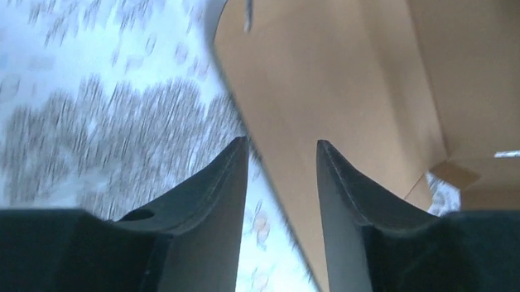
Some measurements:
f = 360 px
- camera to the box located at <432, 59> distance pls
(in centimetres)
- About 31.8 cm from the camera.
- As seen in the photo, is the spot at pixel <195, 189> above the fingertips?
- No.
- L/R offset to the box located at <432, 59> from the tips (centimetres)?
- Something like 13.1 cm right.
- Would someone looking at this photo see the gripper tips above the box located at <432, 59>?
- No.
